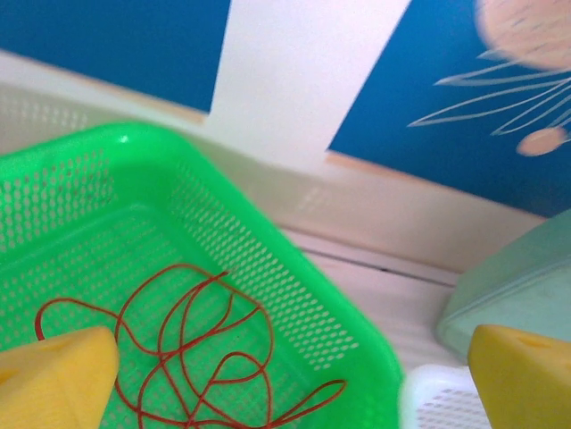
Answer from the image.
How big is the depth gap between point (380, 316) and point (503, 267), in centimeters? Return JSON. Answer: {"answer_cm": 6.6}
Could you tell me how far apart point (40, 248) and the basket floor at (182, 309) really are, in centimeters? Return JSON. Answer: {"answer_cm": 14.8}
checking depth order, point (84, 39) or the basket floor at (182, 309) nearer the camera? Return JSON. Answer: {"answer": "point (84, 39)"}
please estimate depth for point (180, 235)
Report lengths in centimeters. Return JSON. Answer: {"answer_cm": 38.4}
